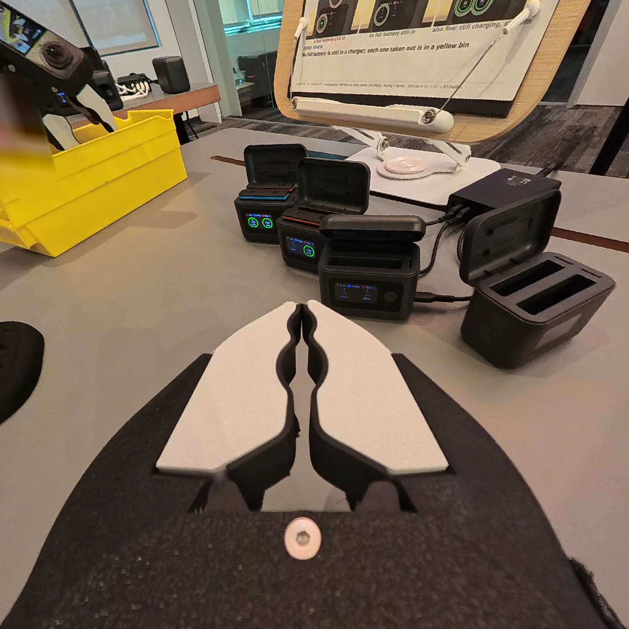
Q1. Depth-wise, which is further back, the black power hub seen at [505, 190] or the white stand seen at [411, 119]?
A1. The black power hub

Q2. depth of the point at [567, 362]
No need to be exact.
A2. About 22 centimetres

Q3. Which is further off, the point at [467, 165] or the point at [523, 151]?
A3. The point at [523, 151]

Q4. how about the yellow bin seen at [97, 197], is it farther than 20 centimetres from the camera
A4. Yes

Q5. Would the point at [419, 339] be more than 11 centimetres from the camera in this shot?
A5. Yes

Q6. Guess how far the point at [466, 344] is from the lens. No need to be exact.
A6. About 23 centimetres

